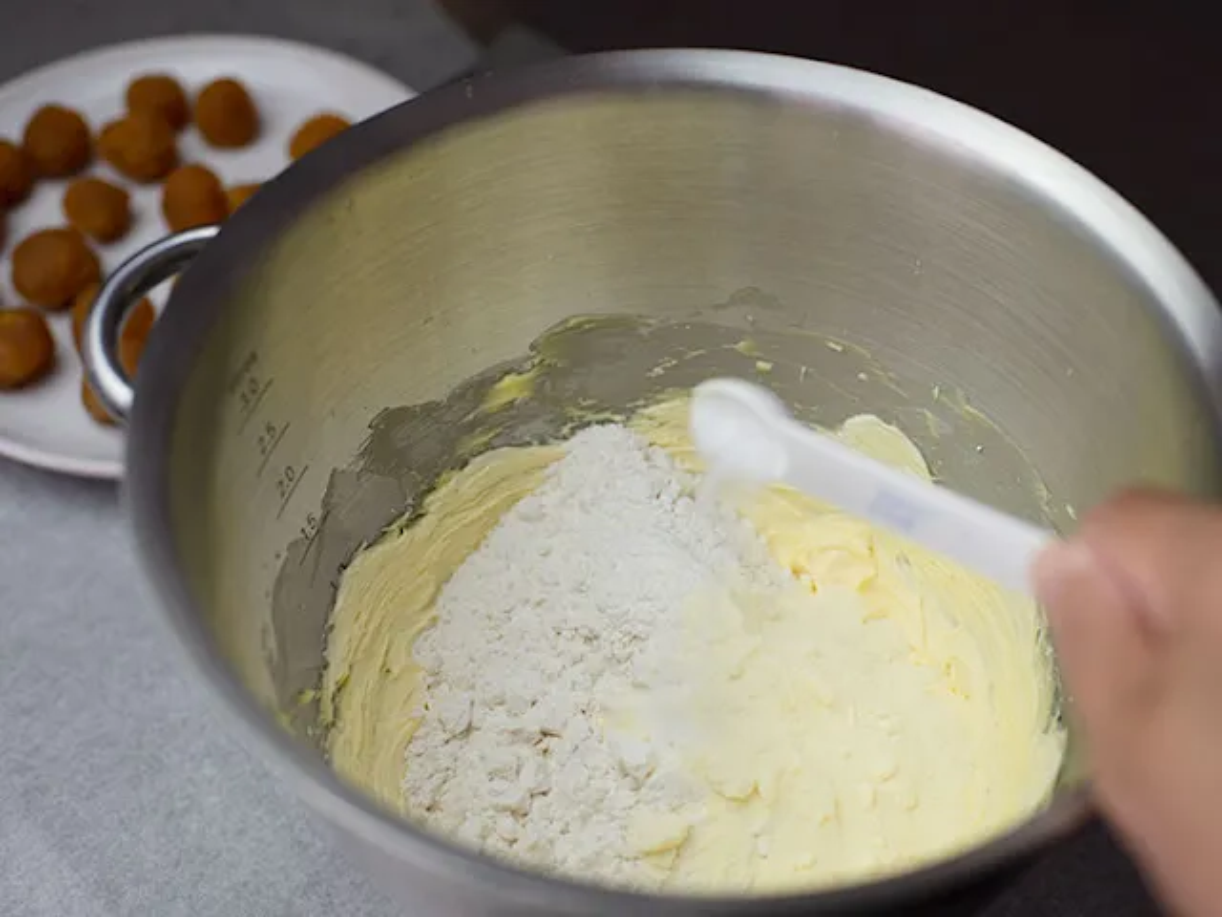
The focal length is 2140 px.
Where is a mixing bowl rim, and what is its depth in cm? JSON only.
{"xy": [508, 96], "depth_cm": 47.9}
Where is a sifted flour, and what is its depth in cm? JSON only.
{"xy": [571, 663], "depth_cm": 51.0}
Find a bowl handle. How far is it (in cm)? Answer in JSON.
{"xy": [123, 302], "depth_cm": 46.6}
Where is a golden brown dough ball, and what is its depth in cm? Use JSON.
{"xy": [54, 268], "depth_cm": 62.8}
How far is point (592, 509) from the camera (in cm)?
53.6
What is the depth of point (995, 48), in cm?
64.5
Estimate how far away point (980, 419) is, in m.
0.518
